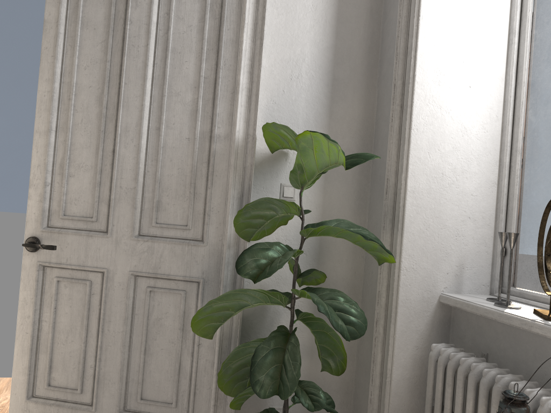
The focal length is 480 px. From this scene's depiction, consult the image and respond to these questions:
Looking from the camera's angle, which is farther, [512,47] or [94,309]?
[94,309]

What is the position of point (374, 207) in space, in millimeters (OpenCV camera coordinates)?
(488, -14, 2348)

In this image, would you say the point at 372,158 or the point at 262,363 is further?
the point at 262,363

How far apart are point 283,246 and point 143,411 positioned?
1146 mm

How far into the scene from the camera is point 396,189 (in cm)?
213

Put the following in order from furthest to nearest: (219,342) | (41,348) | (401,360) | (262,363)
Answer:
(41,348) → (219,342) → (401,360) → (262,363)

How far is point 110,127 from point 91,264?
684mm

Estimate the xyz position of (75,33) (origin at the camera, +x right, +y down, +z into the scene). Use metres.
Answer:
(-1.02, -0.90, 2.42)

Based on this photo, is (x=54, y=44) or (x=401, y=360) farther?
(x=54, y=44)

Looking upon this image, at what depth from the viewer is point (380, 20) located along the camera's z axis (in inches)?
95.9

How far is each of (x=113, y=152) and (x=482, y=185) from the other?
5.79ft

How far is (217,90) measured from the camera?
227cm

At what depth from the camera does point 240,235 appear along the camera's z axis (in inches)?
84.3

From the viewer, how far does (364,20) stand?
95.0 inches

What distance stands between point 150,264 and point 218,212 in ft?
1.38

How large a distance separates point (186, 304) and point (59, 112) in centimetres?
117

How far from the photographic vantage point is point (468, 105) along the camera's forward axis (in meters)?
2.14

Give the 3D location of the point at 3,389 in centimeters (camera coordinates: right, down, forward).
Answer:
(-172, 113, 301)

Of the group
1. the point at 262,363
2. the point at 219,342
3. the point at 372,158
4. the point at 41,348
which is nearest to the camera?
the point at 372,158

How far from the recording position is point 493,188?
2.18 metres

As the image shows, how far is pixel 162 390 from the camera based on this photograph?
2298 millimetres

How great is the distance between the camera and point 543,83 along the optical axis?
6.66 feet

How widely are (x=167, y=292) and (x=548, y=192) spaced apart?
175cm
